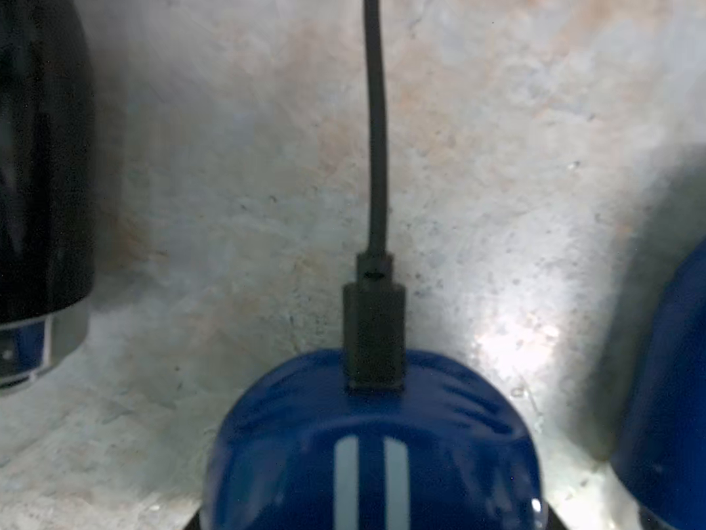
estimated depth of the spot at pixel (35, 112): 7 cm
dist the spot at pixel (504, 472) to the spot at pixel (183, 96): 8 cm
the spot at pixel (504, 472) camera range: 7 cm
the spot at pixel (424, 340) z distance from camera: 10 cm
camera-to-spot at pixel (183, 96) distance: 9 cm
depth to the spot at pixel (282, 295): 10 cm
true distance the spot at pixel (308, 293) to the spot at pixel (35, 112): 5 cm
